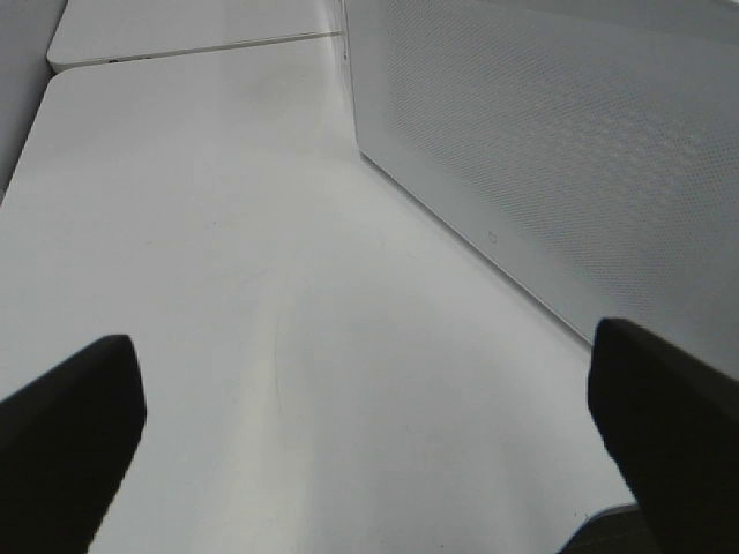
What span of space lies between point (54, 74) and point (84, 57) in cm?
5.2

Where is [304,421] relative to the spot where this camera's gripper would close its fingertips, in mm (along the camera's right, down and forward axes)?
(-42, 81, 258)

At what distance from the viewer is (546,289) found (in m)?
0.41

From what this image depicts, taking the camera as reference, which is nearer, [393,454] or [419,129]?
[393,454]

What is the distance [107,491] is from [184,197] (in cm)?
45.1

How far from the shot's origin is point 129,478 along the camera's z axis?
0.36 metres

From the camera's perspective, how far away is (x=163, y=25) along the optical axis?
75.8cm

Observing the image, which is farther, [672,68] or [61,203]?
[61,203]

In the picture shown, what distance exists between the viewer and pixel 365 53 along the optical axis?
0.45 metres

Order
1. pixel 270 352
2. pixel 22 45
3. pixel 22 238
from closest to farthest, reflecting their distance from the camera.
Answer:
pixel 270 352, pixel 22 238, pixel 22 45

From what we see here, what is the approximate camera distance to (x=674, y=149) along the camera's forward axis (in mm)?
264

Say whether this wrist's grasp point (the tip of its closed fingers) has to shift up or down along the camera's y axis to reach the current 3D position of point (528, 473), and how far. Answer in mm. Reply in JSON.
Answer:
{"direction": "down", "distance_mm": 102}

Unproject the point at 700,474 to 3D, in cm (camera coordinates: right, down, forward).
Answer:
(5.0, 3.3, 8.6)

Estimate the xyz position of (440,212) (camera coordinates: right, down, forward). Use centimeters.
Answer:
(6.2, -3.3, 48.2)

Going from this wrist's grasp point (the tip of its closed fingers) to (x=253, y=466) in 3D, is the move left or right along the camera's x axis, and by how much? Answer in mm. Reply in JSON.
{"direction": "left", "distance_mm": 72}

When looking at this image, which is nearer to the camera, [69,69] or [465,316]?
[465,316]

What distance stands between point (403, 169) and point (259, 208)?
0.14m

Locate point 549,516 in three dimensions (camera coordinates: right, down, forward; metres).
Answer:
(0.104, 0.152, 0.330)

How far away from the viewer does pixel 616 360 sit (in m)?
0.11

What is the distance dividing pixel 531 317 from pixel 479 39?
199mm

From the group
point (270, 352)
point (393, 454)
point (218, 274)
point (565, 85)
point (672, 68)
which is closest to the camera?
point (672, 68)

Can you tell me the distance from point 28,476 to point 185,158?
0.52 m

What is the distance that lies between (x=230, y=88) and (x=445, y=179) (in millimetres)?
324

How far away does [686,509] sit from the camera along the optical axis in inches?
3.55

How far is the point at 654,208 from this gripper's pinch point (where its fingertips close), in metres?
0.23

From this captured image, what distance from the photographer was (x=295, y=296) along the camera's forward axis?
448mm

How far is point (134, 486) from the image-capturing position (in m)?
0.36
